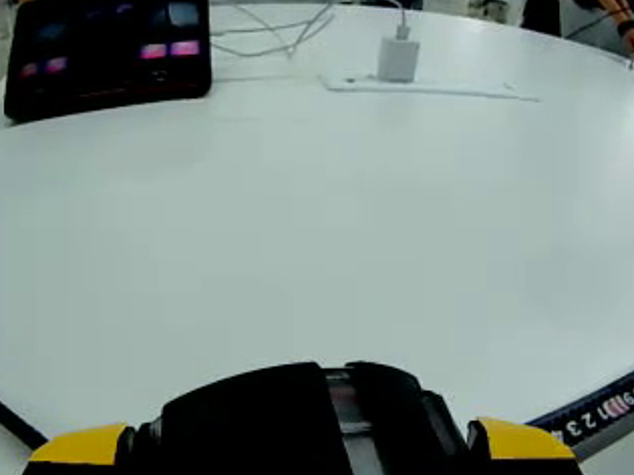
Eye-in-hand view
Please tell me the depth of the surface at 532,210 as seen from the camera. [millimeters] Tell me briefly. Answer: Along the camera's viewing axis, the surface at 532,210 is 296 mm out.
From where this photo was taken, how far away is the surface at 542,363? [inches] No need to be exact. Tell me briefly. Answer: The depth of the surface at 542,363 is 7 in.
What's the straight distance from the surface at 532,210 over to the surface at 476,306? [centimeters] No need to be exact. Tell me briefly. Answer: The surface at 476,306 lies at a distance from the surface at 532,210 of about 12 cm.
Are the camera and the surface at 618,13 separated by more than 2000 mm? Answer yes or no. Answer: no
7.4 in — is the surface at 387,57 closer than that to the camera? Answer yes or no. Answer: no
